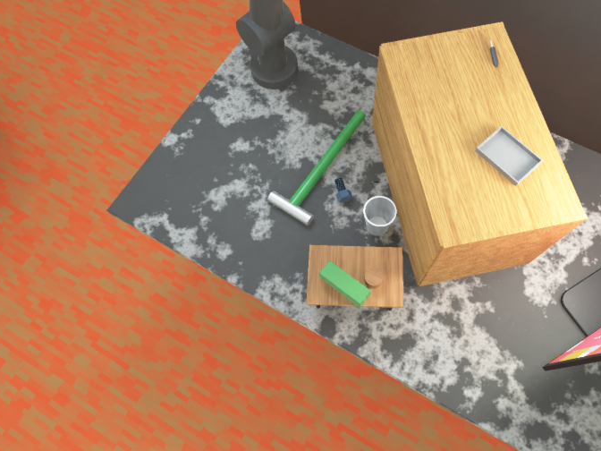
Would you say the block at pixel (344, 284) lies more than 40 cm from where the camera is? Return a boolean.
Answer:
true
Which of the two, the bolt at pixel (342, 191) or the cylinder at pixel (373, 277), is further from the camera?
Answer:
the bolt
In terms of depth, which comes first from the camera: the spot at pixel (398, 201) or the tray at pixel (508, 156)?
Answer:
the tray at pixel (508, 156)
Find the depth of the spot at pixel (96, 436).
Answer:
approximately 174.2 cm
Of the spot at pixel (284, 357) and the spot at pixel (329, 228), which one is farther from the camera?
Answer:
the spot at pixel (284, 357)
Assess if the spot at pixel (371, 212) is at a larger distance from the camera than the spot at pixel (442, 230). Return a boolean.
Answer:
true
